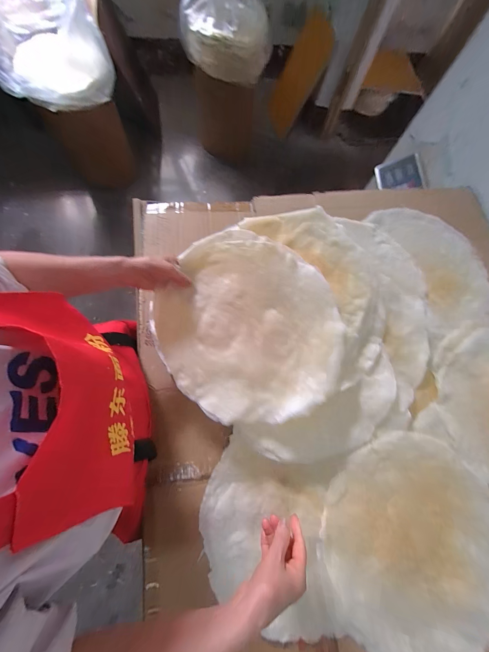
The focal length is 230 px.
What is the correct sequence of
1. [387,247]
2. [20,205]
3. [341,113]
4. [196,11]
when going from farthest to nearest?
[341,113], [20,205], [196,11], [387,247]

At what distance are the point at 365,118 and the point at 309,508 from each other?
207.3 centimetres

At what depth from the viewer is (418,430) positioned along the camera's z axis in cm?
47.2

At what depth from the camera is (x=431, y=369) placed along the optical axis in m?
0.495

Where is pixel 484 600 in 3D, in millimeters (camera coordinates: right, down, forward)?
(417, 478, 406)

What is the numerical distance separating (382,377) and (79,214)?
4.950 ft

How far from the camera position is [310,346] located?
17.64 inches

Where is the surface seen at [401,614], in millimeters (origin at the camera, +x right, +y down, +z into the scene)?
(265, 489, 395)

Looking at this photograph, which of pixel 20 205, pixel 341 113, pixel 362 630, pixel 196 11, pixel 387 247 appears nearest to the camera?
pixel 362 630

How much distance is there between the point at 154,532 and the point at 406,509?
0.463m

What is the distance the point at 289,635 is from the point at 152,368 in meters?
0.510

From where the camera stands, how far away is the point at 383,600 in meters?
0.402

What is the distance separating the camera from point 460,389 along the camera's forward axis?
0.494 meters

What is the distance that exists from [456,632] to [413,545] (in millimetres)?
127

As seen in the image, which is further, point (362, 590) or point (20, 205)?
point (20, 205)

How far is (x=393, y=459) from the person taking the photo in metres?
0.452

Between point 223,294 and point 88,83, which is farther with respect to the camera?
point 88,83

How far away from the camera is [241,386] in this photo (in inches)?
16.76

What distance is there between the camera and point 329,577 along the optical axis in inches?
16.08

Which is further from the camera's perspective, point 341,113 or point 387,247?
point 341,113

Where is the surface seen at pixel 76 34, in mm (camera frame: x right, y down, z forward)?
(-529, -917, 734)

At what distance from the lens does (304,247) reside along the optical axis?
513mm
